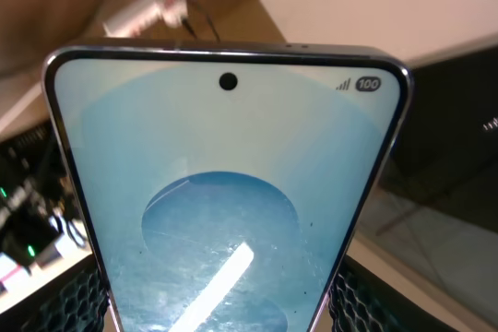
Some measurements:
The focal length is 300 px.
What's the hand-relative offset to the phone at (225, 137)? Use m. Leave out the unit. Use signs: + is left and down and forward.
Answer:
(-0.003, -0.049, -0.008)
